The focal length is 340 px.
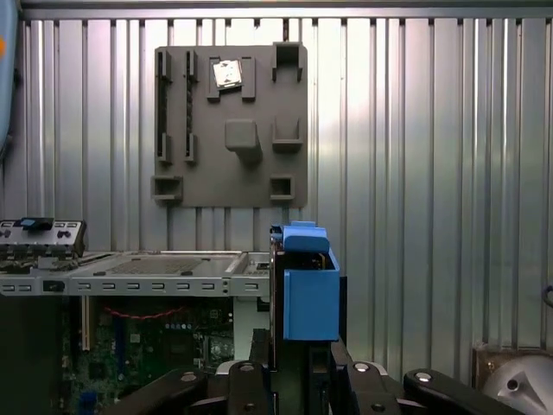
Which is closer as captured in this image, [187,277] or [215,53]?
[187,277]

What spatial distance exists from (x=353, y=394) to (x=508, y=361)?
0.49 meters

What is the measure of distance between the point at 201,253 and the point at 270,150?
6.51 inches

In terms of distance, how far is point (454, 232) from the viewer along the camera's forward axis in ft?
1.53

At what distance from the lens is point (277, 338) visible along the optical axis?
121 millimetres

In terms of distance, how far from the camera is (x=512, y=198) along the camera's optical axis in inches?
18.37

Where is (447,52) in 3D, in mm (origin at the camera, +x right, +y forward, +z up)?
(234, 464, 219)

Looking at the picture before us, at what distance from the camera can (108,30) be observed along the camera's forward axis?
1.528 feet

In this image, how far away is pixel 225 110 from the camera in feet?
1.50

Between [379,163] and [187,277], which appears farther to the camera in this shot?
[379,163]

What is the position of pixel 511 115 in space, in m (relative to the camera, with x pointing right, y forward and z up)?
(0.324, 0.465, 0.133)

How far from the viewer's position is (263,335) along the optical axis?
0.14m

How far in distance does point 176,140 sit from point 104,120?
0.11m

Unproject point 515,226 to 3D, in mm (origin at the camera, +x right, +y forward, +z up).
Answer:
(330, 467, -19)

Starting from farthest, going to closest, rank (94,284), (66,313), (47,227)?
(66,313)
(47,227)
(94,284)

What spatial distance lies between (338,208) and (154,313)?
0.28m

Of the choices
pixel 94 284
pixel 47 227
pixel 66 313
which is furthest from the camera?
pixel 66 313

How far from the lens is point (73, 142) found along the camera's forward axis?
0.47 meters

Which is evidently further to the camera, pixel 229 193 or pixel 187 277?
pixel 229 193

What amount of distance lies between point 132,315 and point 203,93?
311mm

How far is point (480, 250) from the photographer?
468 mm

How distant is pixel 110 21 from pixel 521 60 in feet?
1.86

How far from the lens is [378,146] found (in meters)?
0.47
